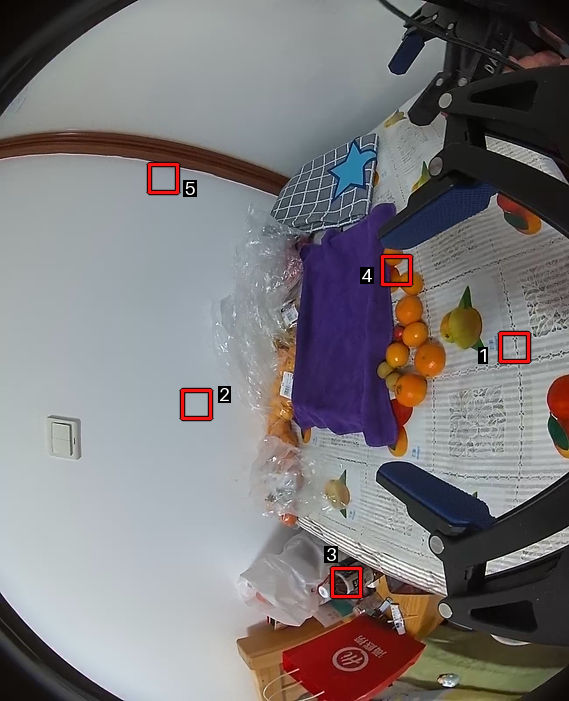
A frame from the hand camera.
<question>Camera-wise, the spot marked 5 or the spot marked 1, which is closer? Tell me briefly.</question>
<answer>That's the spot marked 1.</answer>
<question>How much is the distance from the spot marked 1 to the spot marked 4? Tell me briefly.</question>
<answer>Looks like 227 mm.</answer>
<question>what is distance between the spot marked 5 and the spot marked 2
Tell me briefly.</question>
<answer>Best guess: 666 mm.</answer>
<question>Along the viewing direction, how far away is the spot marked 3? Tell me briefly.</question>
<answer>Close to 379 mm.</answer>
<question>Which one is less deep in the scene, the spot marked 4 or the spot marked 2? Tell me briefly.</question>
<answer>The spot marked 4, I think.</answer>
